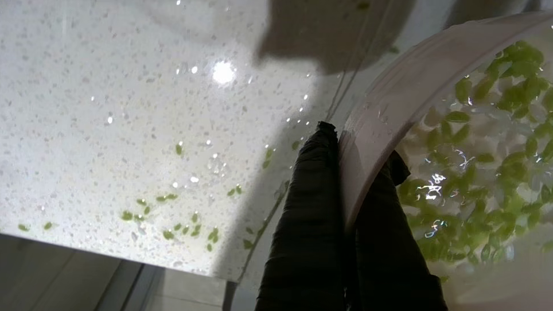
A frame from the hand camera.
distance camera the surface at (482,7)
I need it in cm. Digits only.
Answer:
25.9
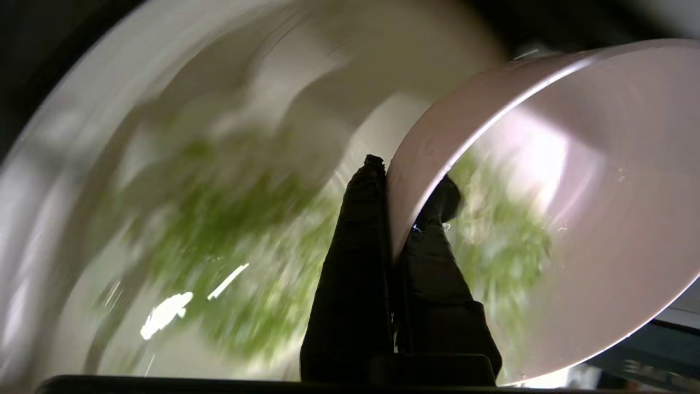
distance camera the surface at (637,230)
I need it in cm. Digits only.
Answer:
15.7
